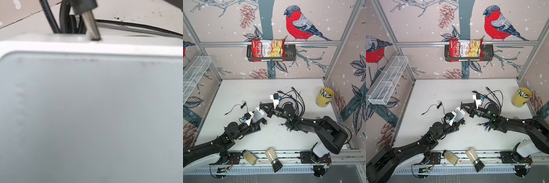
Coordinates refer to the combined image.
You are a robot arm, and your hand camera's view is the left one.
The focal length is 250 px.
Prompt: Looking at this photo, what's the depth of pixel (28, 94)? Report lengths in cm.
Response: 7.1 cm

Prompt: How much distance separates the camera from pixel (107, 151)? Report lengths in cm.
Response: 7.5 cm

Prompt: How far away from the viewer does pixel (171, 82) sit? Report lengths in cm.
Response: 7.0 cm

